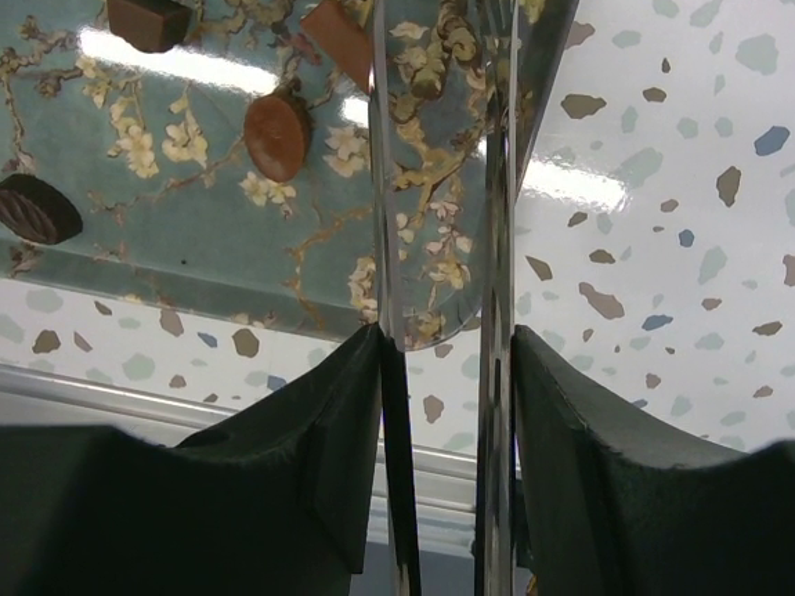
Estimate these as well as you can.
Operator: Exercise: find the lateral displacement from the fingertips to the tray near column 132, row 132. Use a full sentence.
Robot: Seen from the wrist camera, the tray is offset from the fingertips by 5.5 inches left.
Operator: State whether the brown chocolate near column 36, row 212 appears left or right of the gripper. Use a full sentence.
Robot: In this image, the brown chocolate near column 36, row 212 sits on the gripper's left.
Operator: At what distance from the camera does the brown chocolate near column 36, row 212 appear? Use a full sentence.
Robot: From where the picture was taken, the brown chocolate near column 36, row 212 is about 9.5 inches away.
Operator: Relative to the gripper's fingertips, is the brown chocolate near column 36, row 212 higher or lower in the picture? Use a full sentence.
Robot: In the picture, the brown chocolate near column 36, row 212 appears higher than the gripper's fingertips.
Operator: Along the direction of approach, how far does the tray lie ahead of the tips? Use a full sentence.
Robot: In the gripper's forward direction, the gap from the tips to the tray measures 4.6 inches.
